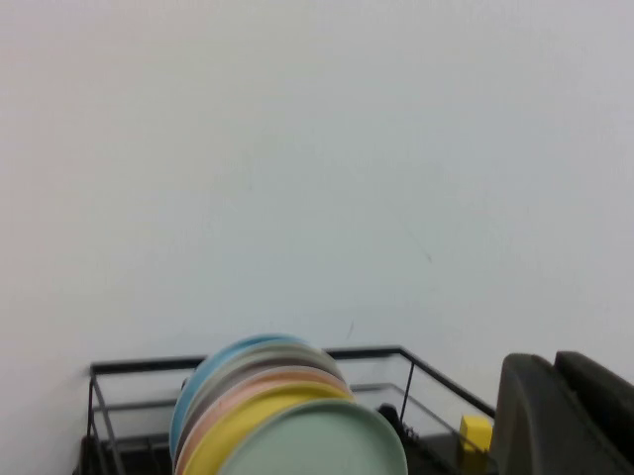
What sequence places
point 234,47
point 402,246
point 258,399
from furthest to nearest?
point 402,246 > point 234,47 > point 258,399

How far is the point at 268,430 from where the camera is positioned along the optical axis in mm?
526

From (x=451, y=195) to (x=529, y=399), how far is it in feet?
2.365

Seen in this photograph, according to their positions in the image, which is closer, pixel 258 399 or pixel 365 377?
pixel 258 399

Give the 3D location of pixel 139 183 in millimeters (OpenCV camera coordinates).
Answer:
(-185, -67, 638)

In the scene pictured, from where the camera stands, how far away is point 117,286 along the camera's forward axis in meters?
0.664

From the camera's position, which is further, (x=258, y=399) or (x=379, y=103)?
(x=379, y=103)

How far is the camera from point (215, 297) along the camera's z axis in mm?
718

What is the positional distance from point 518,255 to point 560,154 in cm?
15.2

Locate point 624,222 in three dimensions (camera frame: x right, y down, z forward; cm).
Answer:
(48.5, -3.8, 94.0)

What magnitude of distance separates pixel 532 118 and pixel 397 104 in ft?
0.673

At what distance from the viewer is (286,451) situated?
54.2 cm

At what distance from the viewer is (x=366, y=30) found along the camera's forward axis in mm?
683

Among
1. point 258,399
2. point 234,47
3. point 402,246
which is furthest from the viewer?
point 402,246

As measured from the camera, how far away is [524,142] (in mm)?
810

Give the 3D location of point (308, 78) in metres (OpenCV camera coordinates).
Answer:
(-0.005, -0.189, 0.675)

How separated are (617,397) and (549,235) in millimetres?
837

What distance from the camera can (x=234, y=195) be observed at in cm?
68.7

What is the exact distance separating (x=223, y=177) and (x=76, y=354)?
25.6 cm

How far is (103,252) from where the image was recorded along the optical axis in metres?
0.646

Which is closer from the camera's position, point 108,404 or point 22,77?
point 22,77

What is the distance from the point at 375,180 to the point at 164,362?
0.339 metres

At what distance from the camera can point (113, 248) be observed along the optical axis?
65.0 centimetres
